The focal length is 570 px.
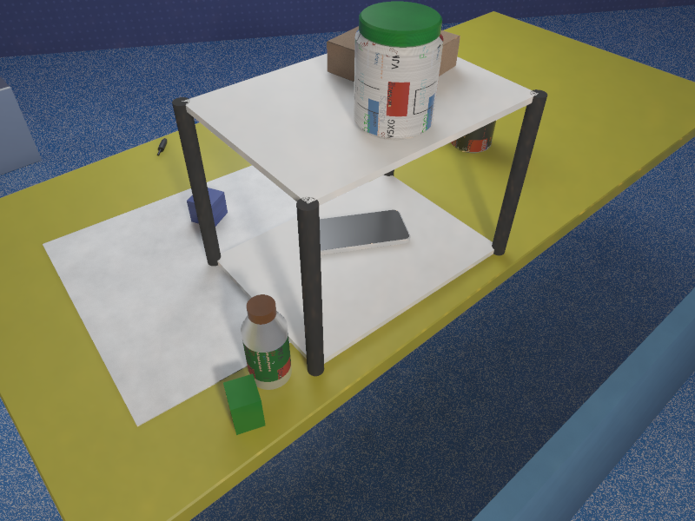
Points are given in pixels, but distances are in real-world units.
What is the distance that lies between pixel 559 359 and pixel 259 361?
1110 millimetres

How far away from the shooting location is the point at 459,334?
1.549 m

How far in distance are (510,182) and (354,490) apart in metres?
0.809

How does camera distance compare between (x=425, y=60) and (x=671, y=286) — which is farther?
(x=671, y=286)

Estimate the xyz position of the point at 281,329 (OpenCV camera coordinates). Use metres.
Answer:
(-0.069, 0.073, 0.594)

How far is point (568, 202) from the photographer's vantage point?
90.1 centimetres

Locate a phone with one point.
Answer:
(362, 232)

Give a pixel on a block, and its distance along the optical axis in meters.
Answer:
(244, 404), 0.573 meters

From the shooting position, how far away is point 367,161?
1.784 ft

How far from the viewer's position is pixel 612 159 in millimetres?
993

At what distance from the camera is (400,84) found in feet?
1.719

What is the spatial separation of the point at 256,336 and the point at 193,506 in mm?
175

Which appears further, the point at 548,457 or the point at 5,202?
the point at 5,202

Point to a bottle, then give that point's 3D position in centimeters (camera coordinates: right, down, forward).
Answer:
(266, 343), at (-8.4, 8.6, 58.6)

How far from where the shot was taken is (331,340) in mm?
683

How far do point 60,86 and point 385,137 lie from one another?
2.513 meters

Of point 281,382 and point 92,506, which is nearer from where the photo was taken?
point 92,506

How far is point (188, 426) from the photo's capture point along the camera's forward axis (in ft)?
1.996

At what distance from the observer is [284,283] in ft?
2.466

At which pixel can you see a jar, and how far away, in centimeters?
(396, 69), 51.4 centimeters

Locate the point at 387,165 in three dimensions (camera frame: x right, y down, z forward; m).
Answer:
(0.038, -0.091, 0.539)
